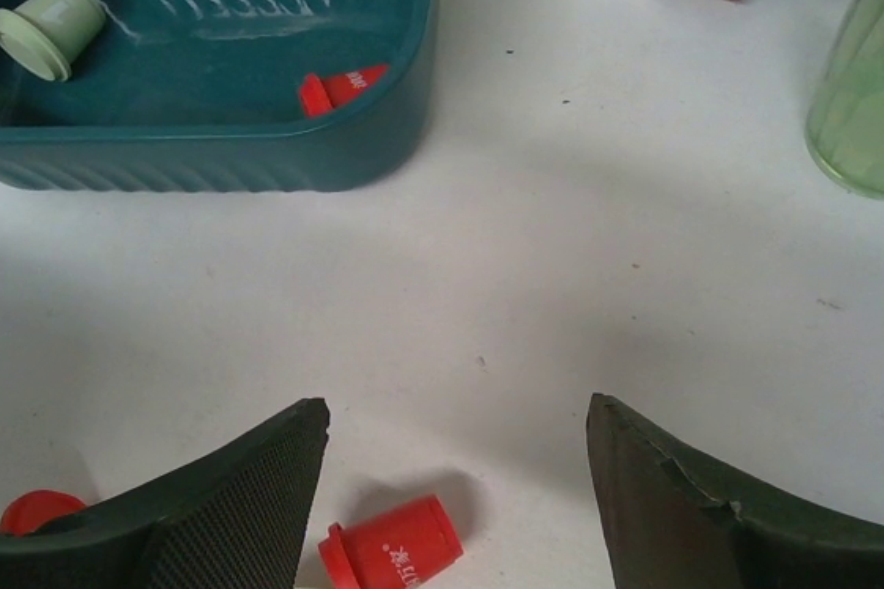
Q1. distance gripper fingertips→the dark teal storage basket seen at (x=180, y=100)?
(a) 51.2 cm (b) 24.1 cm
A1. (b) 24.1 cm

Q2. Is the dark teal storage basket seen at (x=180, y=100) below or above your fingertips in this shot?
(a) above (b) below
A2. (a) above

